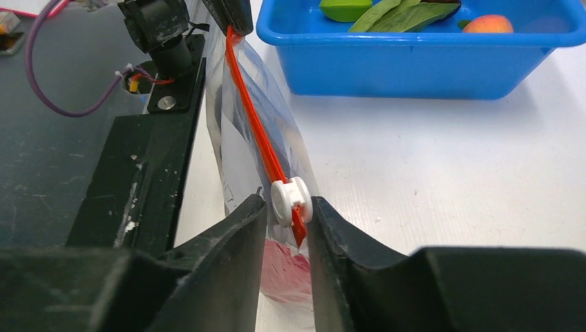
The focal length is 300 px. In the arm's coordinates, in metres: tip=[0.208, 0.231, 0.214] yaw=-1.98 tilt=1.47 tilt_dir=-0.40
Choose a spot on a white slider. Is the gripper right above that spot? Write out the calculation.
White slider: pixel (289, 198)
Going straight down, the gripper lands at: (285, 201)
Gap right in the image ≈ 0.003 m
Gap up in the image ≈ -0.010 m
Image right, in the arm's axes = (cos(yaw), sin(yaw)) = (cos(-1.98), sin(-1.98)) = (-0.398, -0.917)
Image up, in the arm's axes = (-sin(yaw), cos(yaw)) = (0.917, -0.398)
Move = gap right × image right + gap up × image up = 0.003 × (-0.398, -0.917) + (-0.010) × (0.917, -0.398) = (-0.010, 0.001) m
Goal = tip + move = (0.208, 0.231) + (-0.010, 0.001) = (0.198, 0.232) m
Length of the move = √((-0.010)² + 0.001²) = 0.010 m
Lined up (within 0.02 m)? 0.010 < 0.02, so yes
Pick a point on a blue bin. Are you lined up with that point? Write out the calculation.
Blue bin: pixel (414, 62)
Going straight down, the gripper lands at: (285, 201)
Gap right in the image ≈ 0.152 m
Gap up in the image ≈ 0.258 m
Image right, in the arm's axes = (cos(yaw), sin(yaw)) = (cos(-1.98), sin(-1.98)) = (-0.398, -0.917)
Image up, in the arm's axes = (-sin(yaw), cos(yaw)) = (0.917, -0.398)
Move = gap right × image right + gap up × image up = 0.152 × (-0.398, -0.917) + 0.258 × (0.917, -0.398) = (0.176, -0.242) m
Goal = tip + move = (0.208, 0.231) + (0.176, -0.242) = (0.384, -0.011) m
Length of the move = √(0.176² + (-0.242)²) = 0.299 m
Lined up (within 0.02 m)? 0.299 ≥ 0.02, so no
